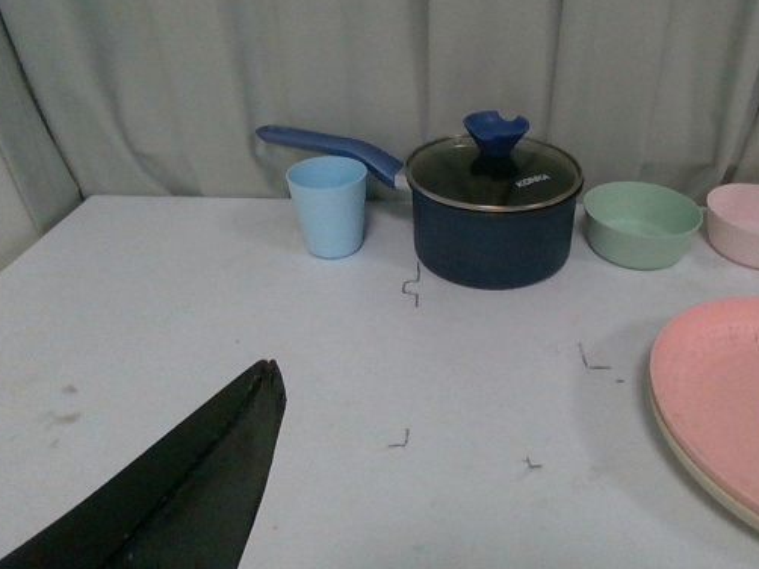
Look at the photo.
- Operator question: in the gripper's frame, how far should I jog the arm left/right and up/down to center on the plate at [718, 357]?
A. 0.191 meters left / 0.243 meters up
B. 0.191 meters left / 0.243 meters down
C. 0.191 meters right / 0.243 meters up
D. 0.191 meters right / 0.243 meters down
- D. 0.191 meters right / 0.243 meters down
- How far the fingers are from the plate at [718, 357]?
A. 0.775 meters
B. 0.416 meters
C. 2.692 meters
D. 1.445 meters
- B. 0.416 meters
